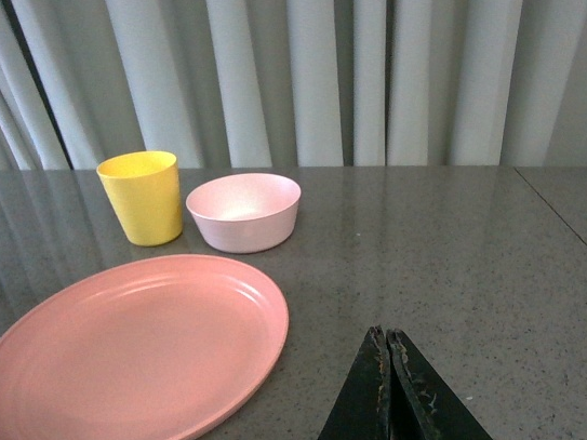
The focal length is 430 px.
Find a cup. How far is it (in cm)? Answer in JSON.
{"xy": [141, 181], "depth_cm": 40.8}
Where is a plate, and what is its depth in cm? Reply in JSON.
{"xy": [125, 365], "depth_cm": 30.4}
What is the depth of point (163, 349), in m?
0.317
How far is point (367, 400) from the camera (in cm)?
7.3
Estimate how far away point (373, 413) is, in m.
0.071
